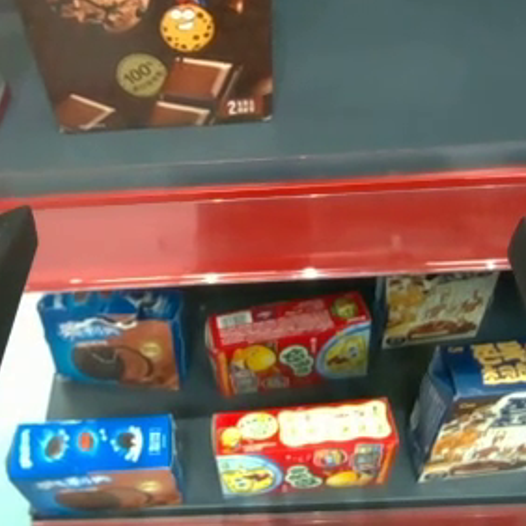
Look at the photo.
the red box at (301, 448) estimated length: 13.6 centimetres.
length estimate for the cookie box at (291, 344): 13.9 centimetres.
